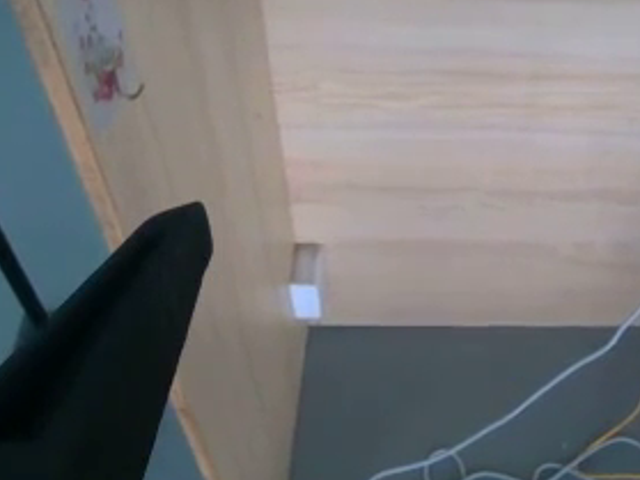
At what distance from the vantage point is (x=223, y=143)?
751mm

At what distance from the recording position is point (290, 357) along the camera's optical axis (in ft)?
3.867

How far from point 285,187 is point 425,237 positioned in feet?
0.757

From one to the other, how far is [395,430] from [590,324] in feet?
1.306

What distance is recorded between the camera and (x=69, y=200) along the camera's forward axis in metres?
1.453

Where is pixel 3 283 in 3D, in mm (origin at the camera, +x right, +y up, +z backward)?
(-533, -81, -1443)

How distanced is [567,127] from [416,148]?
20.8 centimetres

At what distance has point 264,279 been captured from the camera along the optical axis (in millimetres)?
978

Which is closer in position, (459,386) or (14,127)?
(459,386)

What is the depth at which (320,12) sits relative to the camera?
0.926 m

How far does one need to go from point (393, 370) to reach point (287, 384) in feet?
0.705

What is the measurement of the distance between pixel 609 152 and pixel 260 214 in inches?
19.21

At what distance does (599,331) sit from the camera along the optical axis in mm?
1303

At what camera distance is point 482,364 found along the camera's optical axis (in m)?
1.283

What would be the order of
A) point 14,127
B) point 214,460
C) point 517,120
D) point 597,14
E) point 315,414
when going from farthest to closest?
point 14,127 → point 315,414 → point 517,120 → point 597,14 → point 214,460

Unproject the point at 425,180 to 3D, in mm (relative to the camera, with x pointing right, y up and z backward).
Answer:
(152, 80, -1100)

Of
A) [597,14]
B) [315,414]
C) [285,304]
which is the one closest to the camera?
[597,14]

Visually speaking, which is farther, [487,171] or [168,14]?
[487,171]

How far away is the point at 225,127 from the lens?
0.762m

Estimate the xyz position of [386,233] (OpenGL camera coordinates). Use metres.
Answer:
(0.103, 0.005, -1.182)

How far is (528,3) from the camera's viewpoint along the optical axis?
2.923ft

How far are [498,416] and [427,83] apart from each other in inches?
22.06

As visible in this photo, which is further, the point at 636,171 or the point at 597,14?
the point at 636,171
